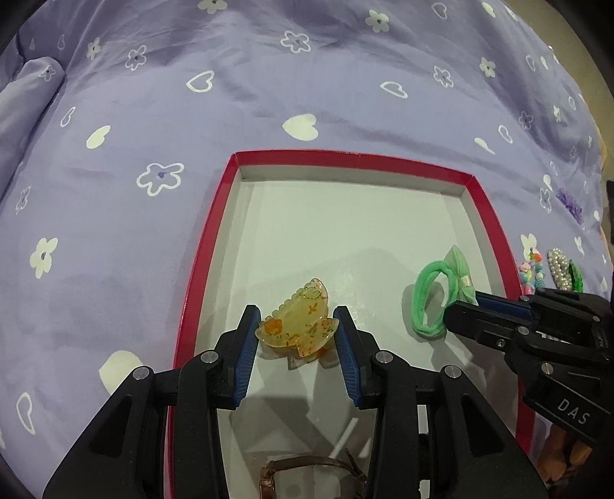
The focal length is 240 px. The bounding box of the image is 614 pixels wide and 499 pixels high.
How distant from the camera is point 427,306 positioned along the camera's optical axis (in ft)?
0.44

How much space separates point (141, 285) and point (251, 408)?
0.10 metres

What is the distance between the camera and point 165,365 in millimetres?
107

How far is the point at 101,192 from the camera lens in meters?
0.15

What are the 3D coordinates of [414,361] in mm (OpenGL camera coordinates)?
(70, -64, -117)

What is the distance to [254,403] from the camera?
105 mm

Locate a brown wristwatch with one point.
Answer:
(311, 476)

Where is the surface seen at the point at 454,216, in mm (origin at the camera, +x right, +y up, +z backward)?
(136, 31, -170)

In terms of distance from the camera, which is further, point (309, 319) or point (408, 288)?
point (408, 288)

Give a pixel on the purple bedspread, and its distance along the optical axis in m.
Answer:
(268, 77), 0.218 m

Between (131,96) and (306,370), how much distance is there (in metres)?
0.35

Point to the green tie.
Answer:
[434, 296]

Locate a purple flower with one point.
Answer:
(570, 202)

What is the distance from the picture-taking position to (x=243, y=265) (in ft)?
0.48

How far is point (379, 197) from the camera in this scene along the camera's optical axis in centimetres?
17.6

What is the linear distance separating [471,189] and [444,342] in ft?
0.45

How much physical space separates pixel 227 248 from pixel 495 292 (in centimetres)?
19.9

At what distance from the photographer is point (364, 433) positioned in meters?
0.10

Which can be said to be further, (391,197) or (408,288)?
(391,197)

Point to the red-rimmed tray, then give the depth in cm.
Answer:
(345,157), 17.0 cm

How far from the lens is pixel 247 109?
0.21 m

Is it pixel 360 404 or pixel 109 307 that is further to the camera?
pixel 109 307
